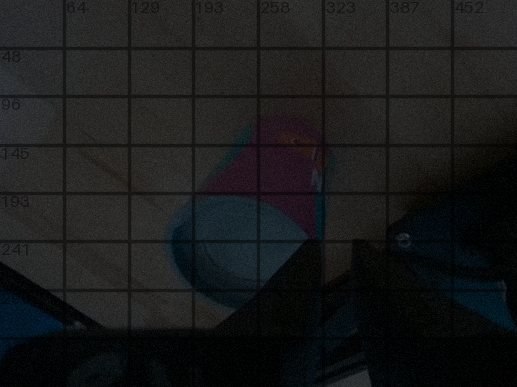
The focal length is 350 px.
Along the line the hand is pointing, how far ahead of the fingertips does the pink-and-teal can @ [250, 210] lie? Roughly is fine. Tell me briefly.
Something like 1 inch.
